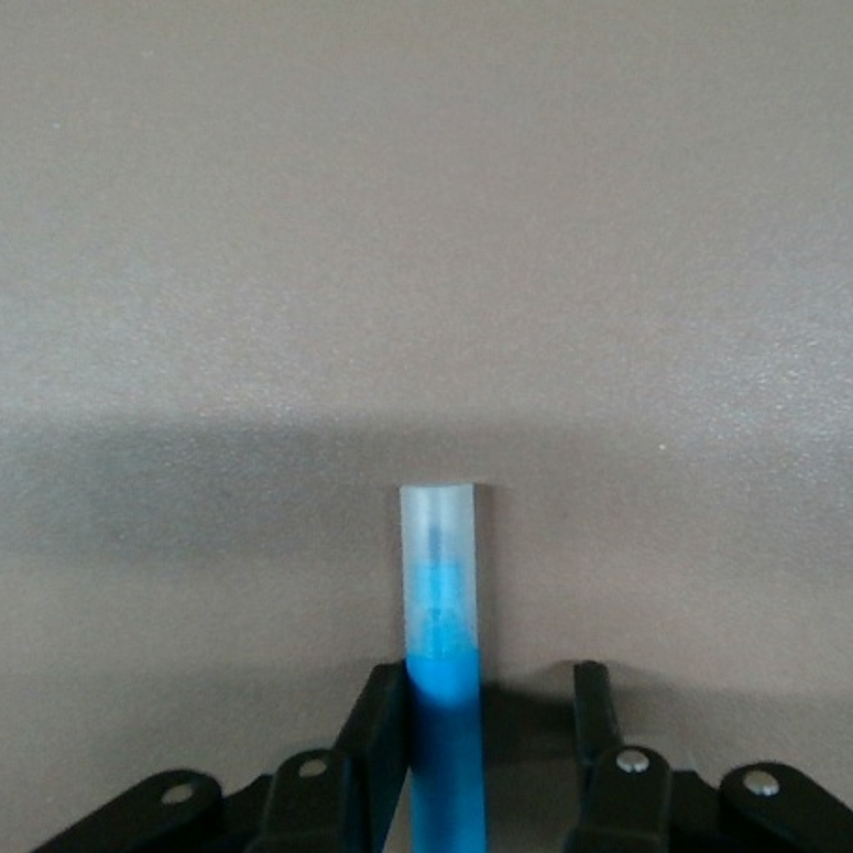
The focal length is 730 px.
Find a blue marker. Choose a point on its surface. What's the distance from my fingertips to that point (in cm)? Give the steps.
Where the fingertips would meet: at (487, 702), depth ≈ 16.4 cm
Blue marker: at (437, 510), depth ≈ 14.4 cm
Ahead = object depth - fingertip depth = 14.4 - 16.4 = -2.0 cm
Right of the fingertips ≈ -0.9 cm
Down from the fingertips ≈ -4.5 cm
Distance = √(ahead² + right² + down²) = √((-2.0)² + (-0.9)² + (-4.5)²) = 5.0 cm
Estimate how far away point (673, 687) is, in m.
0.153
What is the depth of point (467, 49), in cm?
15.5
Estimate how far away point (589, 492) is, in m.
0.154
